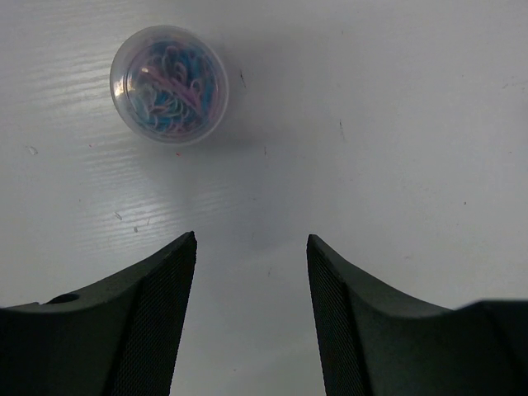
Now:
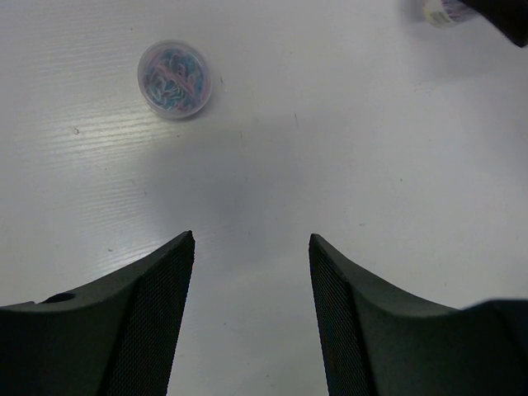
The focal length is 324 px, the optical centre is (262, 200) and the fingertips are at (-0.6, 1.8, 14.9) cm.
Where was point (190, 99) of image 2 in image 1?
[195, 115]
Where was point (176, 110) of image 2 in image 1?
[174, 133]
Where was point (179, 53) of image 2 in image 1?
[177, 46]
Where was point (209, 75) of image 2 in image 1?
[223, 79]
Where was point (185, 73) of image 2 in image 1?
[186, 76]
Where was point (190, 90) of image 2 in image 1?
[193, 103]
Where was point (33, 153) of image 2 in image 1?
out of view
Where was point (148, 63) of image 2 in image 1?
[129, 60]
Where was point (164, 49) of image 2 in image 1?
[154, 40]
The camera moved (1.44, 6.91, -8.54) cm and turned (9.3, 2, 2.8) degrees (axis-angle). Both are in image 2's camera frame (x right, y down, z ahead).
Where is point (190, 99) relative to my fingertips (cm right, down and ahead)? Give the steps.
Match in image 1: (195, 115)
Lens distortion: small
Without the rotation = (195, 115) rotated by (-9.3, -2, -2.8) degrees = (182, 172)
Shift in y = 172 - 99 = 73 px
Pixels from centre = 172 - 200 = -28 px
Depth = (focal length * move down - pixels from centre * move ahead) / shift = (324 * 6.91 - (-28) * (-8.54)) / 73 = (2238.84 - 239.12) / 73 = 1999.72 / 73 = 27.4 cm
Right of the camera = (x - centre x) * depth / focal length = (190 - 262) * 27.4 / 324 = -6.1 cm
Down from the camera = (y - centre y) * depth / focal length = (99 - 200) * 27.4 / 324 = -8.5 cm
From the fingertips = (right, down, depth) - fingertips = (-6.1, -8.5, 27.4) - (-0.6, 1.8, 14.9) = (-5.5, -10.3, 12.5) cm
Between the fingers? no
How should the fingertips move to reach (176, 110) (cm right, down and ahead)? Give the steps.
Match in image 1: (174, 133)
Lens distortion: small
Without the rotation = (174, 133) rotated by (-9.3, -2, -2.8) degrees = (162, 191)
Shift in y = 191 - 110 = 81 px
Pixels from centre = 191 - 200 = -9 px
Depth = (focal length * move down - pixels from centre * move ahead) / shift = (324 * 6.91 - (-9) * (-8.54)) / 81 = (2238.84 - 76.86) / 81 = 2161.98 / 81 = 26.7 cm
Right of the camera = (x - centre x) * depth / focal length = (176 - 262) * 26.7 / 324 = -7.1 cm
Down from the camera = (y - centre y) * depth / focal length = (110 - 200) * 26.7 / 324 = -7.4 cm
From the fingertips = (right, down, depth) - fingertips = (-7.1, -7.4, 26.7) - (-0.6, 1.8, 14.9) = (-6.5, -9.2, 11.8) cm
Between the fingers? no
